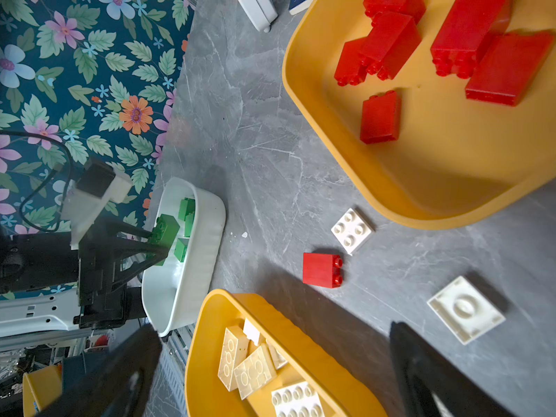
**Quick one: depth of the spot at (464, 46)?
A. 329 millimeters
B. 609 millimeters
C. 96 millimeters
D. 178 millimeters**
D. 178 millimeters

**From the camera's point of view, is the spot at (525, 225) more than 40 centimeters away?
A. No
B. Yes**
A. No

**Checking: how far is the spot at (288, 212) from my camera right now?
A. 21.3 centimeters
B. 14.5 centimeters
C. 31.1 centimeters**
C. 31.1 centimeters

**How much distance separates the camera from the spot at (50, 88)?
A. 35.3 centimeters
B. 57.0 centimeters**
B. 57.0 centimeters

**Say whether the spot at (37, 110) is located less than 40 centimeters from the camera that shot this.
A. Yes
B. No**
B. No

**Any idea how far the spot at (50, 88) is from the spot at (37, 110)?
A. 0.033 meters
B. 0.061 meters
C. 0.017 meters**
B. 0.061 meters

